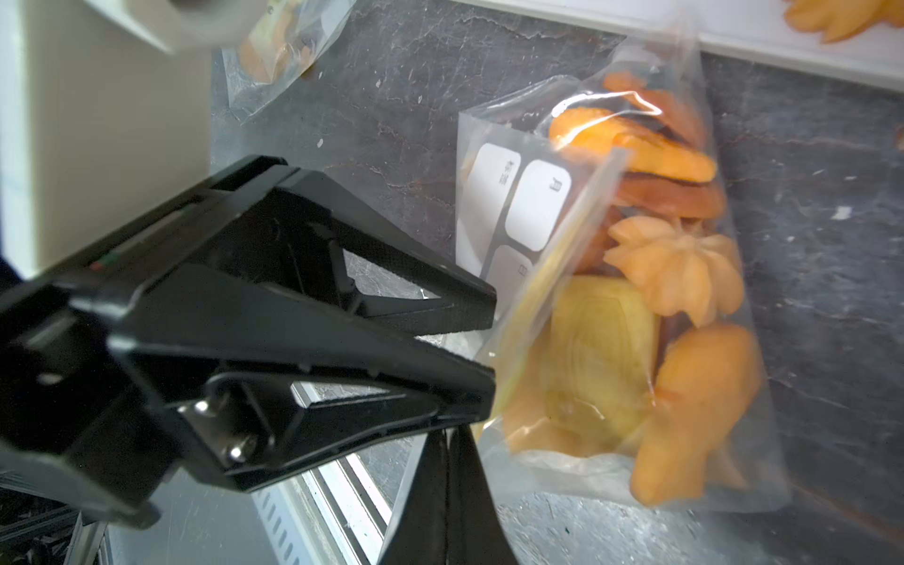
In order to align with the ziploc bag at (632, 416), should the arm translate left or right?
right
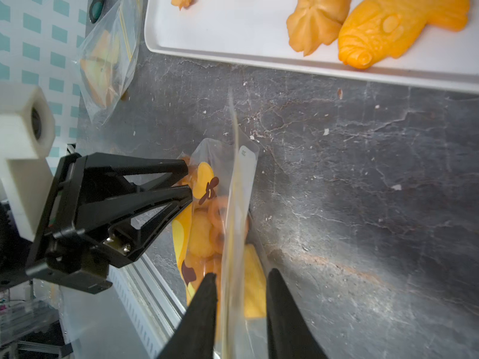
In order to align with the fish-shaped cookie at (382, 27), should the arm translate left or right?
right
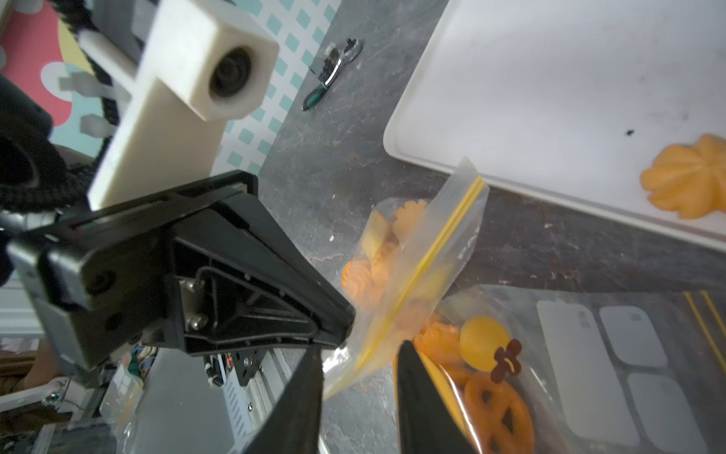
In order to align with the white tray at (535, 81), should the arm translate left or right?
right
